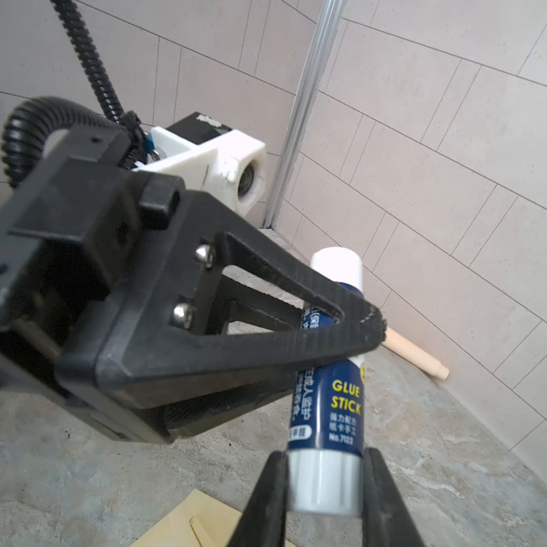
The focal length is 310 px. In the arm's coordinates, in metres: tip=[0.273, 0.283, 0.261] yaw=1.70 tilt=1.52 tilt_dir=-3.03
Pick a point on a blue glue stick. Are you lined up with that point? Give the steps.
Blue glue stick: at (328, 403)
Spot straight below the gripper: (313, 470)
Gap right in the picture: about -0.001 m
Gap up in the picture: about 0.011 m
Picture right, in the arm's axes = (cos(yaw), sin(yaw)) = (cos(1.70), sin(1.70)) = (-0.129, 0.992)
Picture up, in the arm's axes = (-sin(yaw), cos(yaw)) = (-0.992, -0.129)
Move = gap right * picture right + gap up * picture up = -0.001 * (-0.129, 0.992) + 0.011 * (-0.992, -0.129) = (-0.011, -0.002) m
New position = tip + move = (0.273, 0.283) + (-0.011, -0.002) = (0.262, 0.281) m
Length of the move = sqrt((-0.011)^2 + (-0.002)^2) = 0.011 m
Lined up (within 0.02 m)? 0.011 < 0.02, so yes
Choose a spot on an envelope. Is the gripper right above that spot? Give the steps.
Envelope: at (188, 525)
Spot straight below the gripper: (313, 470)
Gap right in the picture: about -0.031 m
Gap up in the picture: about 0.089 m (as if seen from straight overhead; perspective puts the point's pixel below the landing spot)
Picture right, in the arm's axes = (cos(yaw), sin(yaw)) = (cos(1.70), sin(1.70)) = (-0.129, 0.992)
Picture up, in the arm's axes = (-sin(yaw), cos(yaw)) = (-0.992, -0.129)
Move = gap right * picture right + gap up * picture up = -0.031 * (-0.129, 0.992) + 0.089 * (-0.992, -0.129) = (-0.084, -0.042) m
New position = tip + move = (0.273, 0.283) + (-0.084, -0.042) = (0.189, 0.241) m
Length of the move = sqrt((-0.084)^2 + (-0.042)^2) = 0.094 m
Lined up (within 0.02 m)? 0.094 >= 0.02, so no
